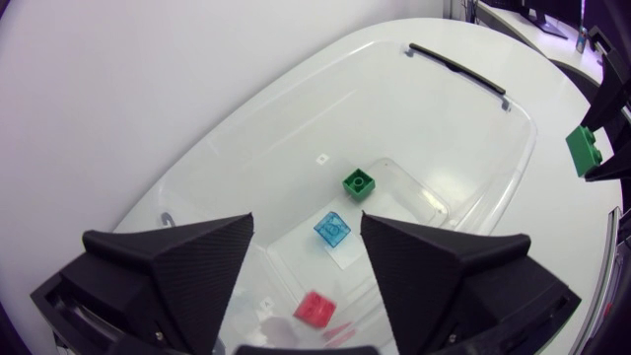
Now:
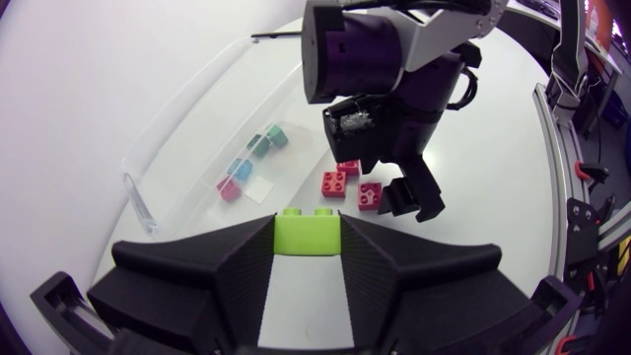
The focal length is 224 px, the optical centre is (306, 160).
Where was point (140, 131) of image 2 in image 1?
[194, 101]
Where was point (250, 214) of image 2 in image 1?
[326, 278]
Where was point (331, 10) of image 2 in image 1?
moved
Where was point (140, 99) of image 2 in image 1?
[203, 61]
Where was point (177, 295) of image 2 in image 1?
on the gripper
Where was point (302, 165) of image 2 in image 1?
hidden
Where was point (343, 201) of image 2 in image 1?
hidden
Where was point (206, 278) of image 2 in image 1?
on the gripper
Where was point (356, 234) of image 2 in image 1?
on the gripper
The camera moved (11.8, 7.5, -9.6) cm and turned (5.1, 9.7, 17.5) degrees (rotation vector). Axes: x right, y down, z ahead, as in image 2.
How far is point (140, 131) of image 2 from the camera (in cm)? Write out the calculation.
Same point in image 1: (194, 101)
Lens distortion: too large to triangulate
Depth ~ 48.2 cm
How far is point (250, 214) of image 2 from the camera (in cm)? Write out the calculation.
Same point in image 1: (326, 278)
Lens distortion: too large to triangulate
Depth ~ 33.8 cm
